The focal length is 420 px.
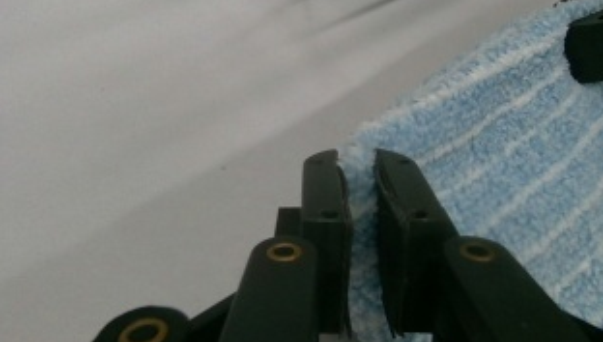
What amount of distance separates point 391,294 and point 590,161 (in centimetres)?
11.0

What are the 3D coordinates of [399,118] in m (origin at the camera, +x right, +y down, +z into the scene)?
(0.027, -0.014, 0.113)

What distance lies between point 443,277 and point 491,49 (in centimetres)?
9.3

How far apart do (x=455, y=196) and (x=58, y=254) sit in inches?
4.49

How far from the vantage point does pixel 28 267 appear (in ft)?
0.38

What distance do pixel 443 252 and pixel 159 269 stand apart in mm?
86

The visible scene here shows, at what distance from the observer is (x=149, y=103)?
0.492ft

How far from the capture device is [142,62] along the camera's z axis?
158mm

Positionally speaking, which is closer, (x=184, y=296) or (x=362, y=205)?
(x=362, y=205)

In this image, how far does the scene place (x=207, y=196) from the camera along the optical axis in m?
0.14

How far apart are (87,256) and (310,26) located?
128 millimetres

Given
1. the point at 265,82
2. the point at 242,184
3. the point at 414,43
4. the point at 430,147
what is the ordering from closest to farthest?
the point at 430,147 < the point at 242,184 < the point at 265,82 < the point at 414,43

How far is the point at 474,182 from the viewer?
0.13 metres

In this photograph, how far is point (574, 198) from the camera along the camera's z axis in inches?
5.61

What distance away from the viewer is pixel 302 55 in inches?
6.96

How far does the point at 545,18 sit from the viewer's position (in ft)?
0.45

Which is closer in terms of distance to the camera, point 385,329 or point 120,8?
point 385,329

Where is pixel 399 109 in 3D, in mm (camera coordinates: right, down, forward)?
(28, -17, 117)

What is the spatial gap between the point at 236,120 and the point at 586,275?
13.0 cm

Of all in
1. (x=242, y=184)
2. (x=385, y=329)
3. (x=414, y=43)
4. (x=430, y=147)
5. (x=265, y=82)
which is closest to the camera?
(x=385, y=329)

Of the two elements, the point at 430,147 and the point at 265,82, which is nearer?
the point at 430,147

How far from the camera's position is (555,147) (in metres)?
0.14

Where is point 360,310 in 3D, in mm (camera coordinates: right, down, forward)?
(13, 31, 93)
